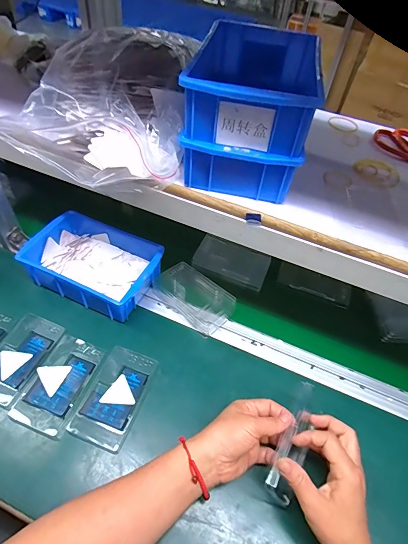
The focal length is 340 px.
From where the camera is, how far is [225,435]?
1.228 feet

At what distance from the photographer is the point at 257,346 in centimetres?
54.2

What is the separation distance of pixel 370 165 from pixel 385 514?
1.513ft

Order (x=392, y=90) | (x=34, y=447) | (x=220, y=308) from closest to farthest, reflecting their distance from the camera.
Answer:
(x=34, y=447)
(x=220, y=308)
(x=392, y=90)

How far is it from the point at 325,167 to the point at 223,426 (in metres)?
0.352

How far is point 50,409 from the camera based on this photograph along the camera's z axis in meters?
0.447

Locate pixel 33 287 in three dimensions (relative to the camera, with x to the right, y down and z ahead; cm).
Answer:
(-28.7, 2.7, 57.2)

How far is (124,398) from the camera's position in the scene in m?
0.459

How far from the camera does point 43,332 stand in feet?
1.674

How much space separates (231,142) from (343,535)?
1.343 ft

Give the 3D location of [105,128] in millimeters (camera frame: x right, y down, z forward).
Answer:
(-113, -164, 392)

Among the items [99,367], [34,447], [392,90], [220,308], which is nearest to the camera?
[34,447]

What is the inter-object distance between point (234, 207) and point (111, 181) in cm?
14.4

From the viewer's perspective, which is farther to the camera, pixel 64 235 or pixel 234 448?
pixel 64 235

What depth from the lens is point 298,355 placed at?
537 mm

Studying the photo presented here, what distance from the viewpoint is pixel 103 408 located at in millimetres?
452

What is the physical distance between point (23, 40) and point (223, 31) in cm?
34.0

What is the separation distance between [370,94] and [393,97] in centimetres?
14.4

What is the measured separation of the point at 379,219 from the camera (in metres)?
0.398

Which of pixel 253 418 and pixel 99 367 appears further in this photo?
pixel 99 367

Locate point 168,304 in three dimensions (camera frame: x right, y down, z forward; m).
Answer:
(-0.060, 0.055, 0.578)

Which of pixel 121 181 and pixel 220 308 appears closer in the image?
pixel 121 181

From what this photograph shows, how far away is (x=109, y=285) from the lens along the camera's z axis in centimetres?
55.3
